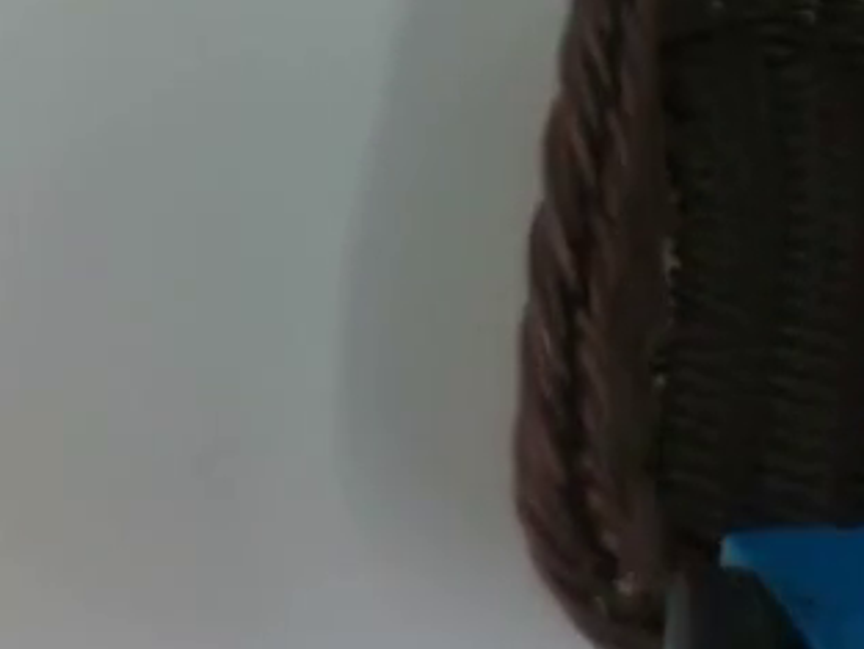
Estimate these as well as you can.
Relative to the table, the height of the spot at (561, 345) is 7.2 centimeters.
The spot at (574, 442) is 7.2 centimeters above the table.
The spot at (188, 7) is 0.0 centimeters above the table.
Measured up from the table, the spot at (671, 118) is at 1.6 centimeters.
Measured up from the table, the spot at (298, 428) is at 0.0 centimeters.
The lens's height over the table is 33.2 centimeters.
